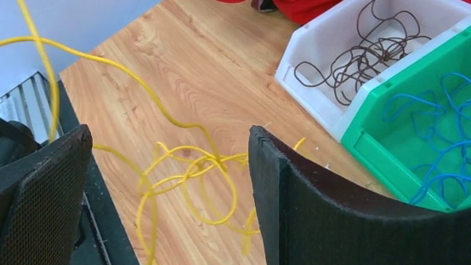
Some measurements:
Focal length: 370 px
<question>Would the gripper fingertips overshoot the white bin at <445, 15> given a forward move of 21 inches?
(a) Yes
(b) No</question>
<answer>(a)</answer>
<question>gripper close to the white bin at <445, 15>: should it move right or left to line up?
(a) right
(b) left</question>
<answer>(a)</answer>
